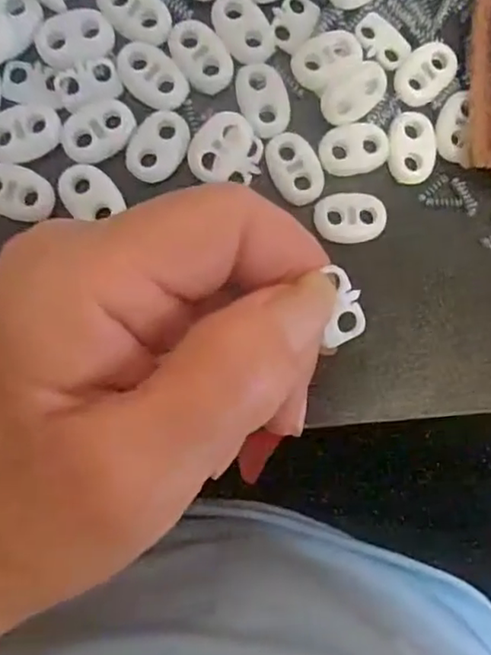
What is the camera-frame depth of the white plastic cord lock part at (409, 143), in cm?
19.2
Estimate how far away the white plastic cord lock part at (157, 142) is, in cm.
18.0
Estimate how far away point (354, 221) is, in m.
0.187
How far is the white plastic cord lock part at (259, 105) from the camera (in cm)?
18.5
